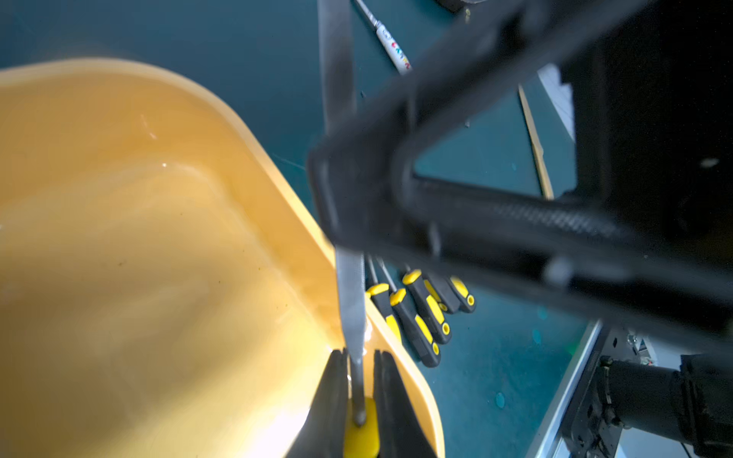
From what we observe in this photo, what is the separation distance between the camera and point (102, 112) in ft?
0.385

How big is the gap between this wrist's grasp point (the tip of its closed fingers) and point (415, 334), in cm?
11.3

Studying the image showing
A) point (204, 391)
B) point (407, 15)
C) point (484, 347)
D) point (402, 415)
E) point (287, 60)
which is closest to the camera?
point (402, 415)

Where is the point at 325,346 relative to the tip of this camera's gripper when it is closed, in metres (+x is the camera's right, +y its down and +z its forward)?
(-0.026, 0.027, 0.077)

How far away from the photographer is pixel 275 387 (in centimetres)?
15.5

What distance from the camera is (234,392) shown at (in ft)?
0.478

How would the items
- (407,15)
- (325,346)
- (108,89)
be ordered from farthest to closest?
(407,15) → (325,346) → (108,89)

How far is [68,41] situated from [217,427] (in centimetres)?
22.8

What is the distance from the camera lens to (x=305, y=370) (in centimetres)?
16.4

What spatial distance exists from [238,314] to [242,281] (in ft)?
0.061

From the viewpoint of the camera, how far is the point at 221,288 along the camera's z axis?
155mm

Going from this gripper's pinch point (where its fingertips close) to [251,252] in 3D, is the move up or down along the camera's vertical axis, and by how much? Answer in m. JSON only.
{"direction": "up", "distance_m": 0.033}

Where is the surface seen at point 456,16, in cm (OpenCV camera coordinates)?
(13.0, -27.5, 36.1)

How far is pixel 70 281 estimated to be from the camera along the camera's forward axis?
127 millimetres

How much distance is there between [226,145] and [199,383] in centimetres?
12.3

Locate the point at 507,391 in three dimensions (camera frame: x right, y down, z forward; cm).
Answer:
(13.5, 14.7, 24.1)

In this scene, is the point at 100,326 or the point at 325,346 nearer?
the point at 100,326

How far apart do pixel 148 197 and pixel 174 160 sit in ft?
0.084

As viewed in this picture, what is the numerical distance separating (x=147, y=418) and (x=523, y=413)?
0.972ft

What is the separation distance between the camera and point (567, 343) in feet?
0.989

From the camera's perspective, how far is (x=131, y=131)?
134 millimetres

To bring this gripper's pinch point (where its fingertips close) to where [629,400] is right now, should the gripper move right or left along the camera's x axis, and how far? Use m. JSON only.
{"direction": "right", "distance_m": 0.283}

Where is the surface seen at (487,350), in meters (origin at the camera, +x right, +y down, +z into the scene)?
(0.116, 0.112, 0.241)

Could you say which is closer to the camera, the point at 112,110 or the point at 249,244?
the point at 112,110

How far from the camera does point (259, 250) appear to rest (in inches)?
6.64

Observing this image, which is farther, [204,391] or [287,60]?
[287,60]

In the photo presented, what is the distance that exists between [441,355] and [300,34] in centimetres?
29.0
